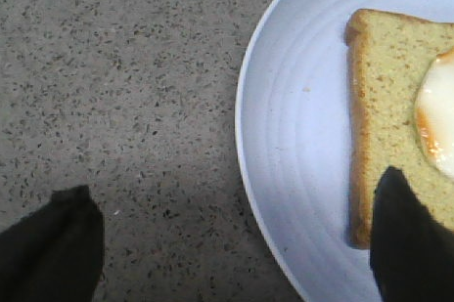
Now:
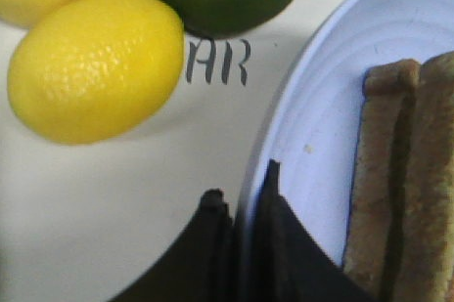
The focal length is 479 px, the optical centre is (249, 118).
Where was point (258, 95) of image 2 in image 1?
out of view
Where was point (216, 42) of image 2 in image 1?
out of view
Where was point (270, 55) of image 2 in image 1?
out of view
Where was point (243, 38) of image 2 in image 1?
out of view
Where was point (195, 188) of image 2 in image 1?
out of view
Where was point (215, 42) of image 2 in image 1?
out of view
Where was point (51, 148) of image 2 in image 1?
out of view
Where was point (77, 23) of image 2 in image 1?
out of view
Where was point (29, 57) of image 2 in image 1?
out of view
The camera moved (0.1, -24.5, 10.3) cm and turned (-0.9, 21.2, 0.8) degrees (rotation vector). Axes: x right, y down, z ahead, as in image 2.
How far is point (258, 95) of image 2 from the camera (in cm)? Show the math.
Match in image 1: out of view, so can't triangulate
Estimated depth ≈ 28.0 cm
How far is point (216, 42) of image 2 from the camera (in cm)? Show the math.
Match in image 1: out of view, so can't triangulate
Estimated depth ≈ 28.1 cm
